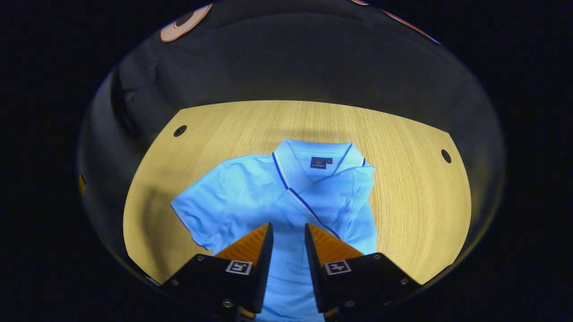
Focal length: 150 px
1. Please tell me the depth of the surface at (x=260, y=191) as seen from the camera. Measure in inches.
about 9.0 inches
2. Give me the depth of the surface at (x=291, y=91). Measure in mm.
about 344 millimeters
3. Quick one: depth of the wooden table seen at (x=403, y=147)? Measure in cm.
about 26.6 centimeters
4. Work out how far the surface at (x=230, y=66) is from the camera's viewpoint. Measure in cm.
about 26.1 centimeters
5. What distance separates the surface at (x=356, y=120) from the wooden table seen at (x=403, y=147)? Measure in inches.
about 5.8 inches
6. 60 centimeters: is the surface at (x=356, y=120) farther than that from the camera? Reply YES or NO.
NO
